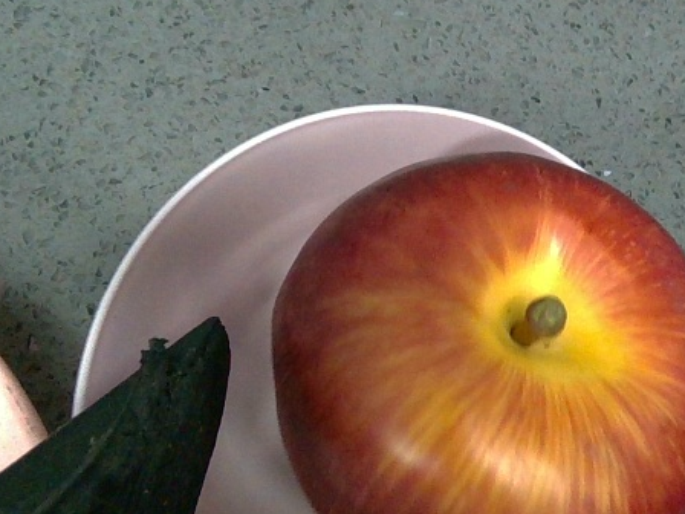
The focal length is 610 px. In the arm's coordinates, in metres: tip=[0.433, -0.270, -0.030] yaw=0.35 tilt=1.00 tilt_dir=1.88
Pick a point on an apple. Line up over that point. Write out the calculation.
Apple: pixel (499, 372)
Spot straight below the gripper: (482, 342)
Gap right in the image ~ -0.002 m
Gap up in the image ~ -0.010 m
Image right, in the arm's axes = (cos(yaw), sin(yaw)) = (cos(0.35), sin(0.35)) = (0.939, 0.343)
Image up, in the arm's axes = (-sin(yaw), cos(yaw)) = (-0.343, 0.939)
Move = gap right * image right + gap up * image up = -0.002 * (0.939, 0.343) + (-0.010) * (-0.343, 0.939) = (0.002, -0.010) m
Goal = tip + move = (0.433, -0.270) + (0.002, -0.010) = (0.435, -0.280) m
Length of the move = sqrt(0.002**2 + (-0.010)**2) = 0.010 m
Lined up already (within 0.02 m)? 0.010 < 0.02, so yes
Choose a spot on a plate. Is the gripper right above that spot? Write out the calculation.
Plate: pixel (216, 253)
Spot straight below the gripper: (482, 342)
Gap right in the image ~ -0.053 m
Gap up in the image ~ 0.025 m
Image right, in the arm's axes = (cos(yaw), sin(yaw)) = (cos(0.35), sin(0.35)) = (0.939, 0.343)
Image up, in the arm's axes = (-sin(yaw), cos(yaw)) = (-0.343, 0.939)
Move = gap right * image right + gap up * image up = -0.053 * (0.939, 0.343) + 0.025 * (-0.343, 0.939) = (-0.058, 0.005) m
Goal = tip + move = (0.433, -0.270) + (-0.058, 0.005) = (0.375, -0.265) m
Length of the move = sqrt((-0.058)**2 + 0.005**2) = 0.058 m
Lined up (within 0.02 m)? 0.058 >= 0.02, so no
